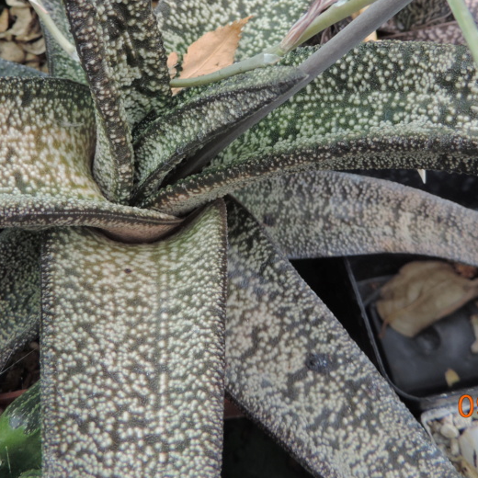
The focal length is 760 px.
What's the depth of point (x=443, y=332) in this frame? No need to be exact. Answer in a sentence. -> Its depth is about 256mm.
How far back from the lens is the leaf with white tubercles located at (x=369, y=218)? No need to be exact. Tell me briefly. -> 224mm.
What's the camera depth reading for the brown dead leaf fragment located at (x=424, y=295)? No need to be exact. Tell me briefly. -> Approximately 259mm.
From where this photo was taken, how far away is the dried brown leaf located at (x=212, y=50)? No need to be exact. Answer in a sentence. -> I'd say 185mm.
